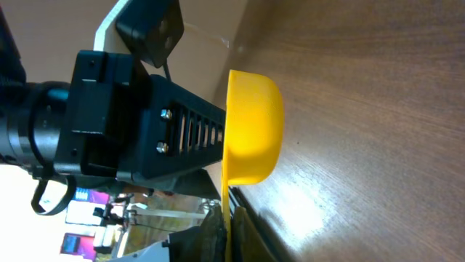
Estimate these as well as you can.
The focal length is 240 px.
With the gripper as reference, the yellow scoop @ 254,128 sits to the right.
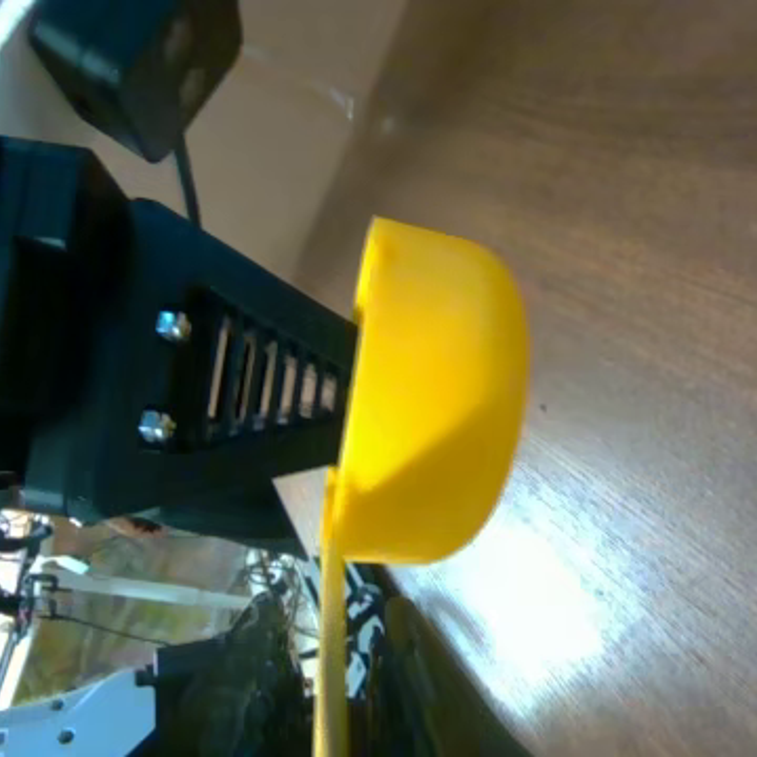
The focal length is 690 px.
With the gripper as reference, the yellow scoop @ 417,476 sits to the right.
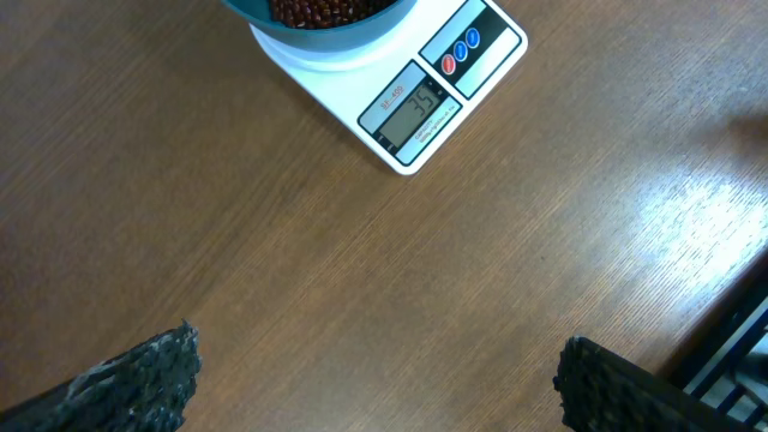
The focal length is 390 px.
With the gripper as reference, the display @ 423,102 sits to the right.
